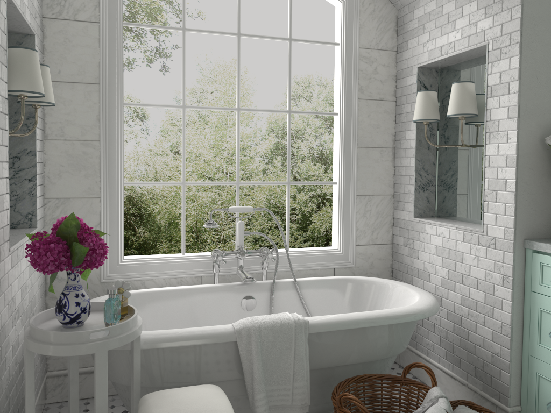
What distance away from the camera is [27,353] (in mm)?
1820

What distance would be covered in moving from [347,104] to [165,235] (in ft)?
17.9

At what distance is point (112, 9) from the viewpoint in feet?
9.99

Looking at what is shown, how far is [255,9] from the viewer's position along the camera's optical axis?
8.53 metres

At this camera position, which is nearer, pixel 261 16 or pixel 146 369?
pixel 146 369

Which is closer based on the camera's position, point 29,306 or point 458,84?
point 29,306

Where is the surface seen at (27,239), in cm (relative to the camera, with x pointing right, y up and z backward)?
(-127, -27, -245)

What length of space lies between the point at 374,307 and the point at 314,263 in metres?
0.56

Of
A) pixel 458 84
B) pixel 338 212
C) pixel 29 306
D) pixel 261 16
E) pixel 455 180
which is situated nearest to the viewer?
pixel 29 306

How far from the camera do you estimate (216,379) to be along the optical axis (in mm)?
2318

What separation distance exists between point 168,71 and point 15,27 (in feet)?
18.7

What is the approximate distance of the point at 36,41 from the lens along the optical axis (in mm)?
2730

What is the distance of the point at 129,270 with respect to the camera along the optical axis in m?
3.15

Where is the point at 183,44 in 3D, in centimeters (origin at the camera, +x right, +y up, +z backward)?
(-62, 96, -322)

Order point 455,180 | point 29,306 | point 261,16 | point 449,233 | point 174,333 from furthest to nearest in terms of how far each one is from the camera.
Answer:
1. point 261,16
2. point 455,180
3. point 449,233
4. point 29,306
5. point 174,333

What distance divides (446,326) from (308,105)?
20.7 feet

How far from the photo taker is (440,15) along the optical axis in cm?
318

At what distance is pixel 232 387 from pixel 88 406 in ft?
3.99

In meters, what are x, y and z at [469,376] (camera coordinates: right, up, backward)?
(1.19, -1.17, -2.93)

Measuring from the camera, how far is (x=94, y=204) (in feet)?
10.1

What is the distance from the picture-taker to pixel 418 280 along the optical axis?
11.2 feet

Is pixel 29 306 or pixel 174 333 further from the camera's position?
pixel 29 306

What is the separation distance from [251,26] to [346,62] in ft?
17.7
